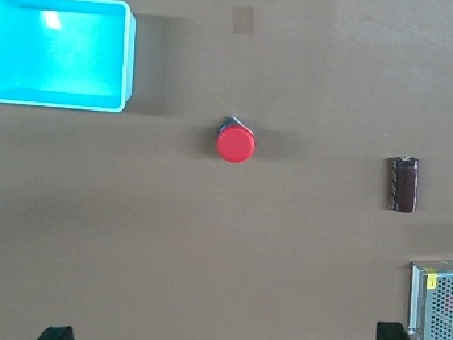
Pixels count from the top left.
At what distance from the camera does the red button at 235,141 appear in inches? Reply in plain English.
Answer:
Depth: 20.3 in.
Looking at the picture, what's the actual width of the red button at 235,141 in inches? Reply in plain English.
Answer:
About 1.5 in across.
